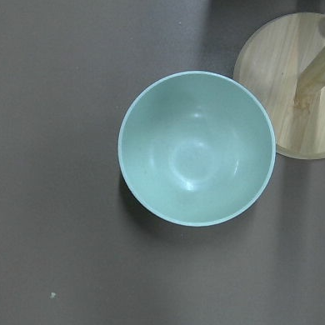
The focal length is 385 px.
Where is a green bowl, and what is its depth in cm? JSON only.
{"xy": [196, 147], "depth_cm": 37.5}
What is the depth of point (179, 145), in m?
0.374
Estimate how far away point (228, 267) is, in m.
0.374
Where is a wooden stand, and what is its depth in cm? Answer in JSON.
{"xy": [311, 89], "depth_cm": 36.3}
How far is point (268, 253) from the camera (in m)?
0.377
